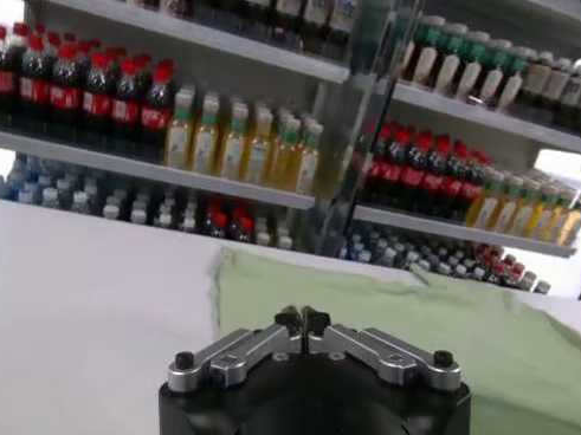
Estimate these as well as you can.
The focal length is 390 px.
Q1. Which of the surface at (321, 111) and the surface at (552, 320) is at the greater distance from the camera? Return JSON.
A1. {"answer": "surface at (321, 111)"}

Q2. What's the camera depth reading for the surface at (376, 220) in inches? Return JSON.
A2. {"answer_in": 46.6}

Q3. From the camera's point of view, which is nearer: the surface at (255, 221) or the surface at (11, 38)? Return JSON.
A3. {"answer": "surface at (11, 38)"}

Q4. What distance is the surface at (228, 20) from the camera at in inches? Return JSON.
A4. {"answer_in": 38.3}

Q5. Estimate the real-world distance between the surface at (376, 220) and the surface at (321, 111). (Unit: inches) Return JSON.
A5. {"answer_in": 16.1}

